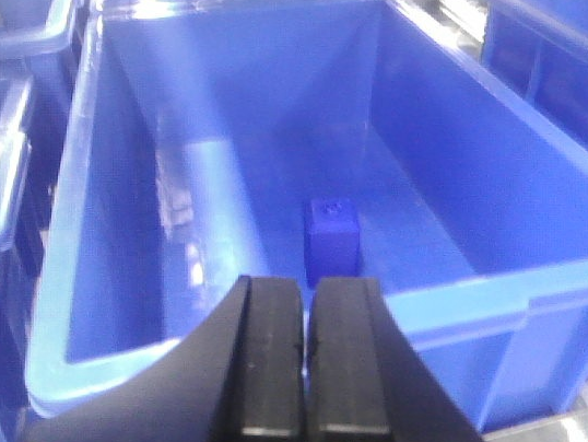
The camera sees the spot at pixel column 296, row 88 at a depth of 67.4 cm.
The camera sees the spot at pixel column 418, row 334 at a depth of 26.0 cm.
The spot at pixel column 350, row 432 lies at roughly 7.5 cm from the camera.
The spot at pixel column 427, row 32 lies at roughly 54.0 cm from the camera.
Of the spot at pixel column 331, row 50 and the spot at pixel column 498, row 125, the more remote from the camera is the spot at pixel column 331, row 50.
